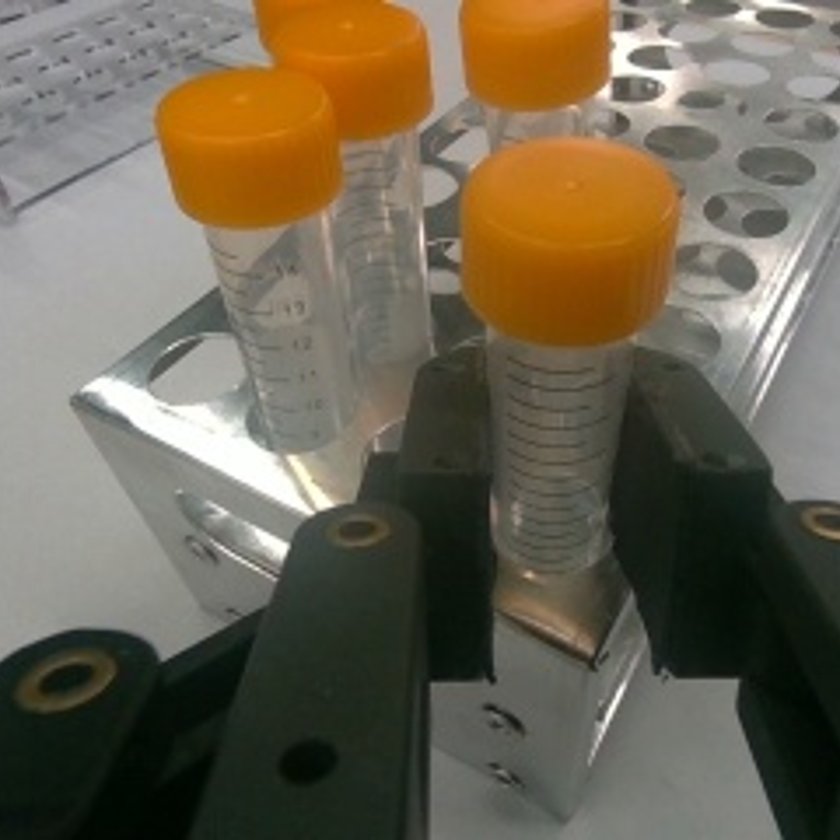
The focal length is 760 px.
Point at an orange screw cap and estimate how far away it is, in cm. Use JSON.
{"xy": [537, 43], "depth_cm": 9.9}
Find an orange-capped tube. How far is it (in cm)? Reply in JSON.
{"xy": [572, 211], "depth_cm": 6.6}
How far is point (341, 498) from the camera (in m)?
0.120
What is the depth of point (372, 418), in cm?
12.8
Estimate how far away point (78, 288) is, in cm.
27.7
